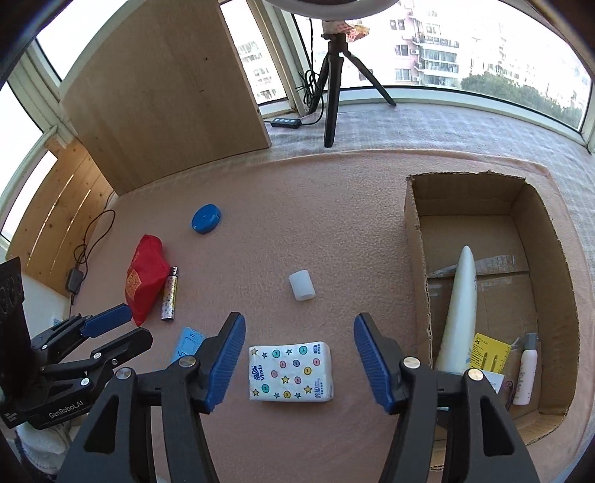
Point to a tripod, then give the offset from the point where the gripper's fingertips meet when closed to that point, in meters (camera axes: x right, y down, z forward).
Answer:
[334, 89], offset (0.054, -0.296, 0.151)

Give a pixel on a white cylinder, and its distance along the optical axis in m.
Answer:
[302, 285], 0.235 m

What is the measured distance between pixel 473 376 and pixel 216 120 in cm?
46.8

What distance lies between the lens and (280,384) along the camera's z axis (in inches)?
7.04

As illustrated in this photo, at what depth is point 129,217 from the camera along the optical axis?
45.4 centimetres

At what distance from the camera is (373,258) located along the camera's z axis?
237mm

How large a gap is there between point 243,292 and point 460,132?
44.4cm

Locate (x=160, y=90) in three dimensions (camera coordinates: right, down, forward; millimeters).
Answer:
(-263, -320, 291)

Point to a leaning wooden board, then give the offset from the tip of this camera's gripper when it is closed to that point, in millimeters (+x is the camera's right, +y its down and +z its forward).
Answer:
(167, 89), offset (-247, -353, 161)

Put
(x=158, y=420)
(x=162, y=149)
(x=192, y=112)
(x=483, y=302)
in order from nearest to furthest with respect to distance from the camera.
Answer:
(x=483, y=302) < (x=158, y=420) < (x=192, y=112) < (x=162, y=149)

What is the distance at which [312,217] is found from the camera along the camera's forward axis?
28.4 centimetres

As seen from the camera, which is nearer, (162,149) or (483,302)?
(483,302)

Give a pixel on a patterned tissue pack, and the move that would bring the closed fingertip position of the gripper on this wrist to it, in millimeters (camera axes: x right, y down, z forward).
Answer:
[290, 371], offset (-8, 62, 52)

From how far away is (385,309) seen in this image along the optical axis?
20.9 centimetres

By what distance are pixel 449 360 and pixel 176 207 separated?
1.530ft

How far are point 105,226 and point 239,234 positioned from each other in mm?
527

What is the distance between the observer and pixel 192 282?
29.4 centimetres

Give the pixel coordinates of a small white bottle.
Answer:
(526,371)

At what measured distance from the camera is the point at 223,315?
257mm

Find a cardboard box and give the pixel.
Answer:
[417,260]

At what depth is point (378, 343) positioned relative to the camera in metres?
0.084

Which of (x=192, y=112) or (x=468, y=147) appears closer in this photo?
(x=468, y=147)

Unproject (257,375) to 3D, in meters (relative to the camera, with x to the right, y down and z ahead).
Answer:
(-0.038, 0.107, 0.188)
